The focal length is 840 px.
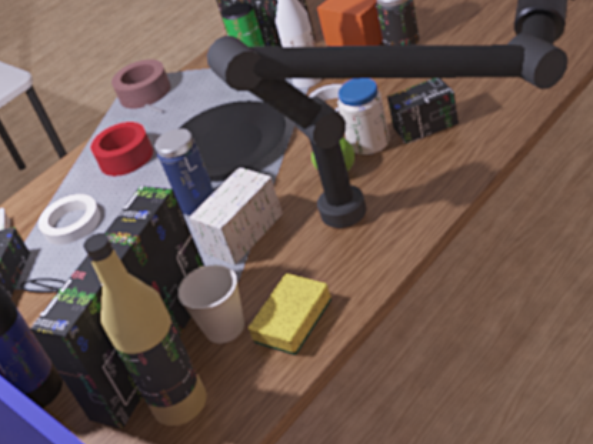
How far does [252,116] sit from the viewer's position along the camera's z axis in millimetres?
1603

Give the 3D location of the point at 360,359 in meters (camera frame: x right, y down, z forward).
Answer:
(0.143, 0.307, 1.906)

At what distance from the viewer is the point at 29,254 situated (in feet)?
4.775

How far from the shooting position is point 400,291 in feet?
3.981

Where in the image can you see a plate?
(235, 134)

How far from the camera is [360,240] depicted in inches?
50.92

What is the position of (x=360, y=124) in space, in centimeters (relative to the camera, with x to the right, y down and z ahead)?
(10.7, -16.1, 140.0)

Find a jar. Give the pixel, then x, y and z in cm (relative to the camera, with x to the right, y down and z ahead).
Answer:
(397, 16), at (19.4, -39.5, 161.4)

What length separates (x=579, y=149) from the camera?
225.9 centimetres

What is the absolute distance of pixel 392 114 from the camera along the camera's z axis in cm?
145.6

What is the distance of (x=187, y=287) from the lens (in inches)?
46.93

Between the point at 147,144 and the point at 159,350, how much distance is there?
644 mm

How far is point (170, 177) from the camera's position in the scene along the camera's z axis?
4.509 feet

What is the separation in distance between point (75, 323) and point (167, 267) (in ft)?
0.645

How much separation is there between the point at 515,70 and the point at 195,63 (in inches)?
35.66

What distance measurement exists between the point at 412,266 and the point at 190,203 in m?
0.397

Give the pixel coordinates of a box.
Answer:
(350, 19)
